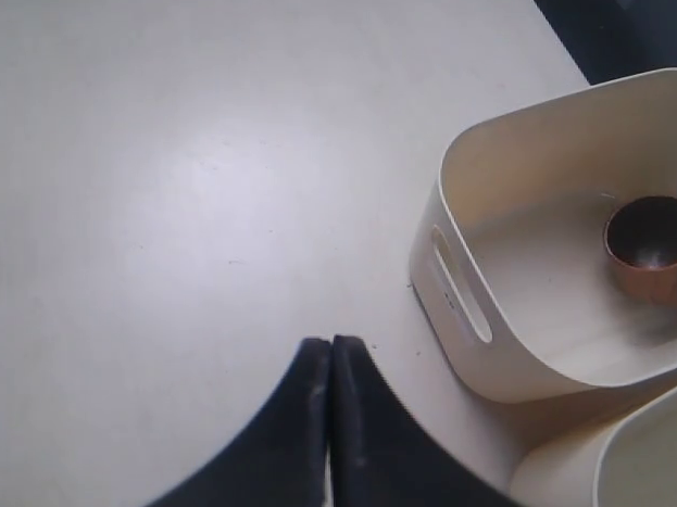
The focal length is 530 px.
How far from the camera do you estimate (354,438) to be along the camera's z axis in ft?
0.259

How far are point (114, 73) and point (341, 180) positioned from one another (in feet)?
0.809

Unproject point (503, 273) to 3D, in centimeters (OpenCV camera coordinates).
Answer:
(13.7, 1.6, 44.7)

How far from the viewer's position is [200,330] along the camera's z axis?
1.363ft

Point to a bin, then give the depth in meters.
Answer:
(458, 319), 0.361 meters

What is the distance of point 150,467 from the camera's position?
0.377 meters

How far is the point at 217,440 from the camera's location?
1.266ft

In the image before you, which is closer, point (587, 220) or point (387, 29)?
point (587, 220)

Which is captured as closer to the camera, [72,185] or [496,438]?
[496,438]

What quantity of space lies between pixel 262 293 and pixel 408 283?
11.8 cm

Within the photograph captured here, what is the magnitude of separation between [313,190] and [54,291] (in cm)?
22.2

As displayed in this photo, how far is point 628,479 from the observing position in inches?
15.49

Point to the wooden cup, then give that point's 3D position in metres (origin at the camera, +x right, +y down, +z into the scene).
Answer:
[648,243], at (0.246, -0.008, 0.431)

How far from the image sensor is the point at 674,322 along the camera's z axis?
1.426 ft

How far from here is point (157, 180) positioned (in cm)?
46.7

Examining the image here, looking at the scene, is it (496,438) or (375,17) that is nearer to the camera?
(496,438)

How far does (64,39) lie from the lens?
20.71 inches

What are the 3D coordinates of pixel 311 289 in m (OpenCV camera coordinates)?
(-0.022, 0.029, 0.434)

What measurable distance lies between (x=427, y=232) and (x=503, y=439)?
0.530 feet
